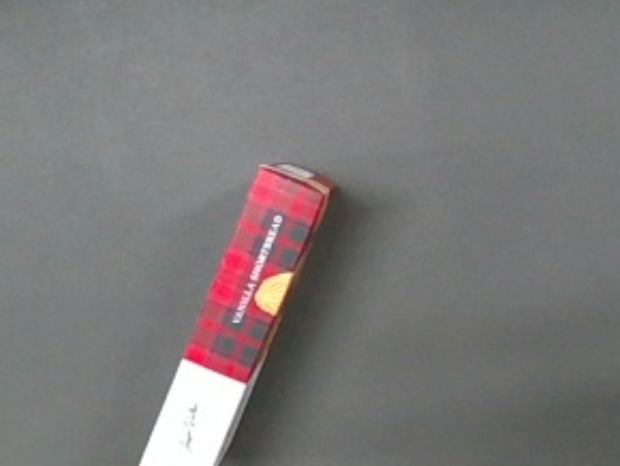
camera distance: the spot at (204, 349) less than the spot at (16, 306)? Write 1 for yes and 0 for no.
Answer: 1
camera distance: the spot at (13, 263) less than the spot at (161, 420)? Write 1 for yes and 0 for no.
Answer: 0
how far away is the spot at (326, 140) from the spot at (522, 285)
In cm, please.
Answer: About 16.6 cm
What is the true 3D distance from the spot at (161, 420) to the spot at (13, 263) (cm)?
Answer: About 16.7 cm
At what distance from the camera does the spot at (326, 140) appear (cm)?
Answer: About 56.1 cm
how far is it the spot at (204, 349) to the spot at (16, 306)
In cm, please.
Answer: About 17.2 cm
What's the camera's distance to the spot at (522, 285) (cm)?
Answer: About 55.9 cm
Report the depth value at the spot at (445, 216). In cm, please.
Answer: About 55.9 cm
